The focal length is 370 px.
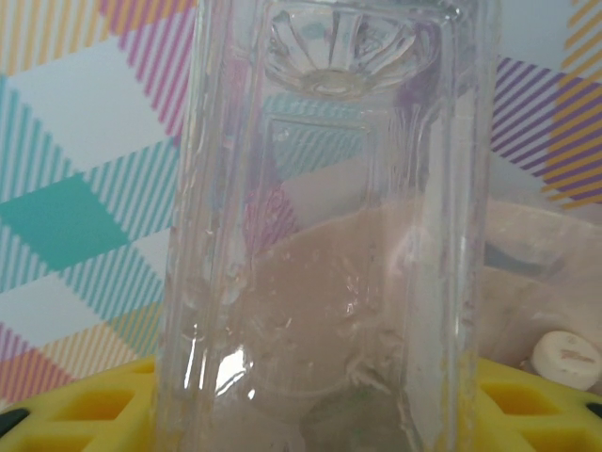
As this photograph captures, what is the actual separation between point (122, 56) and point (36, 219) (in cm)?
17.8

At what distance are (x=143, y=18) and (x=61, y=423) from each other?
30.0cm

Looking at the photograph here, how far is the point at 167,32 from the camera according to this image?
28.8cm

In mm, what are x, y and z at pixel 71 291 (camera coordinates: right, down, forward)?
(-246, 70, 402)

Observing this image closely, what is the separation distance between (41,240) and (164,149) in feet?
0.511

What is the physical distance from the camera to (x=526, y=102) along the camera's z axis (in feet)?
0.907

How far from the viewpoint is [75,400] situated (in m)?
0.069

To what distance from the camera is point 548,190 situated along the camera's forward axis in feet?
0.944

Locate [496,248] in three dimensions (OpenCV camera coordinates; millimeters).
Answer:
(121, 13, 223)

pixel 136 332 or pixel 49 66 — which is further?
pixel 136 332

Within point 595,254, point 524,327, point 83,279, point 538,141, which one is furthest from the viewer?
point 83,279

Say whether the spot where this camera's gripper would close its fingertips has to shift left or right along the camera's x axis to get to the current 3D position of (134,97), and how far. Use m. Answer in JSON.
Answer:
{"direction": "left", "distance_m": 0.137}

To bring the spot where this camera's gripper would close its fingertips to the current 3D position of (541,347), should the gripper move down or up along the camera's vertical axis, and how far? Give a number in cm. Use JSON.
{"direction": "down", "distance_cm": 4.0}

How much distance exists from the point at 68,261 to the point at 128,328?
11.8cm

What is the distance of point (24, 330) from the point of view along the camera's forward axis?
0.416 meters

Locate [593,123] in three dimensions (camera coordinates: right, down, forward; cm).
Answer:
(18.6, -6.5, 23.0)

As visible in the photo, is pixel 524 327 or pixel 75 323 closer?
pixel 524 327

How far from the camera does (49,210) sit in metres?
0.345

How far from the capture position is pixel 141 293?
0.427m

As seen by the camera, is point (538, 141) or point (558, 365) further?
point (538, 141)

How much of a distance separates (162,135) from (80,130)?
0.066 m

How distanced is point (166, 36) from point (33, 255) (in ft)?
0.831

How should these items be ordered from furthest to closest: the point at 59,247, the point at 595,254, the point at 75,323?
the point at 75,323
the point at 59,247
the point at 595,254

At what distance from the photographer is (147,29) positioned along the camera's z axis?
0.928 feet

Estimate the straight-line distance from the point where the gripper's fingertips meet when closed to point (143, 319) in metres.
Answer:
0.412

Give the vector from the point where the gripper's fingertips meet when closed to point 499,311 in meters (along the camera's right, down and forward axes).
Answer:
(0.140, 0.023, 0.163)

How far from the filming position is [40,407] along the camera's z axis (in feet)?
0.209
